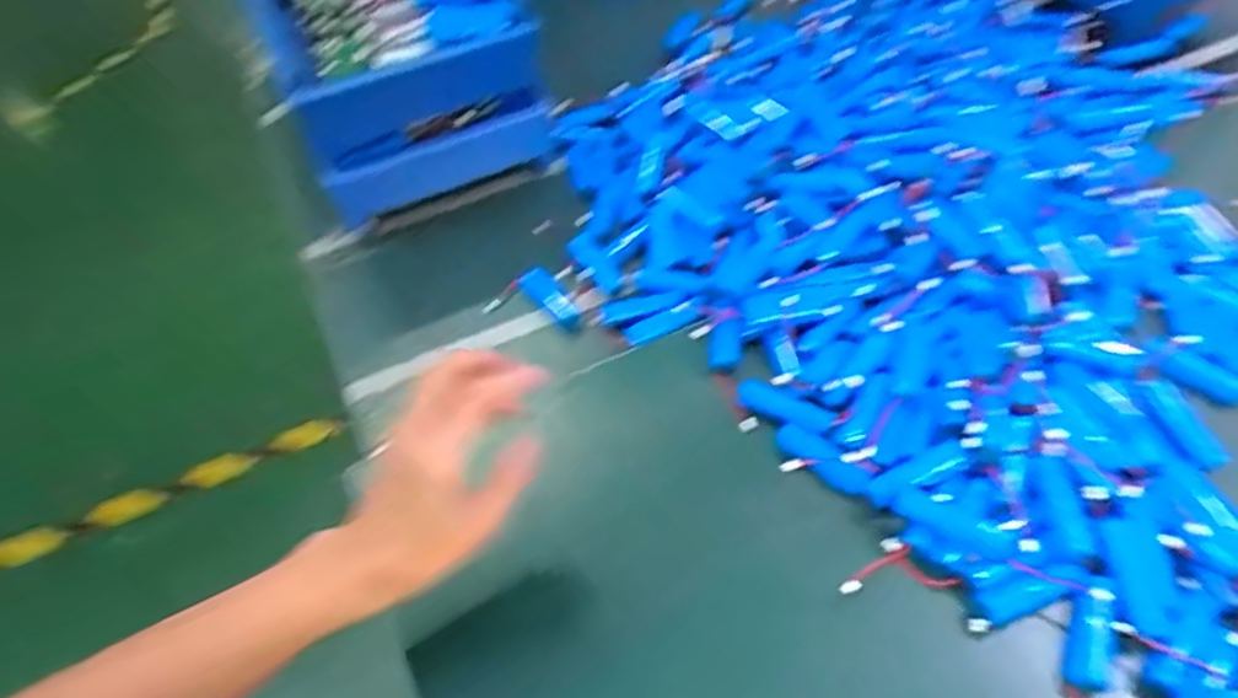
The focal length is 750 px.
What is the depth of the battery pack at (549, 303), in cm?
67.2
